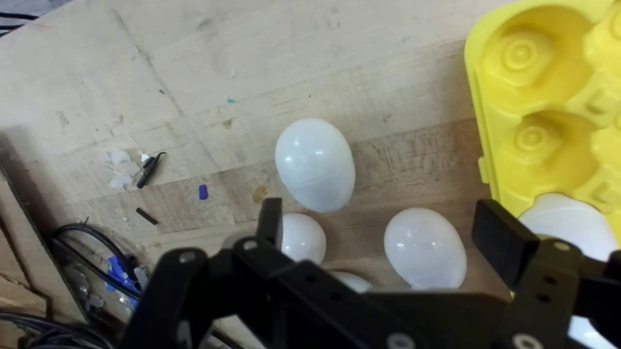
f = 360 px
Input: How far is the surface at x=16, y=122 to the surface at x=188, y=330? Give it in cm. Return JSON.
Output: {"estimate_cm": 31.1}
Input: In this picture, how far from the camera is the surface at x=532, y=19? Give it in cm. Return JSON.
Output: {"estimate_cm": 16.0}
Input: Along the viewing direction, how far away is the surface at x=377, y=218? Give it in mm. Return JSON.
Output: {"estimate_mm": 251}
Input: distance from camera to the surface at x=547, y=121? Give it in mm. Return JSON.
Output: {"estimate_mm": 184}
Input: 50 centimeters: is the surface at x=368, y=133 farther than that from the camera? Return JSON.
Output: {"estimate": false}
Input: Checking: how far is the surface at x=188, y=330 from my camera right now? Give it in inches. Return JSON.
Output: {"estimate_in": 3.4}
